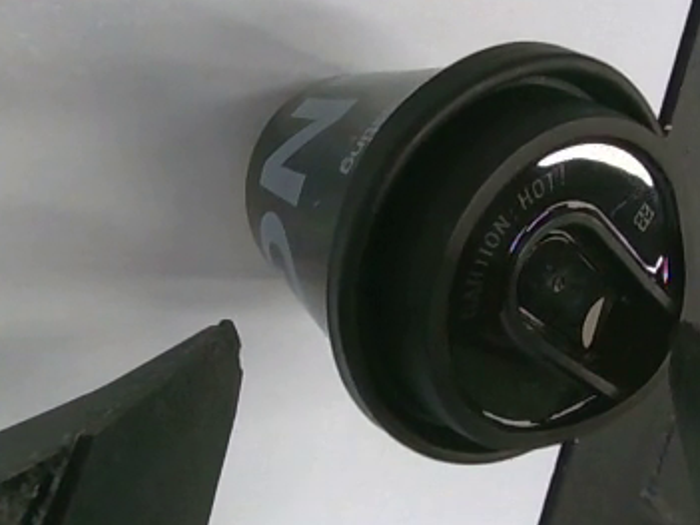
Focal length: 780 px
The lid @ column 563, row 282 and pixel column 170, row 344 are 12.3 centimeters apart.
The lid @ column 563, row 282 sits 15.5 centimeters from the camera.
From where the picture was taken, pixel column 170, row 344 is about 23.2 centimeters away.
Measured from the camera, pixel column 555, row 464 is 32.7 centimeters away.
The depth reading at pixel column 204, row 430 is 13.3 centimeters.
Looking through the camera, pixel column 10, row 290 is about 20.9 centimeters away.
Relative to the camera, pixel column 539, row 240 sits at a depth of 14.5 centimeters.
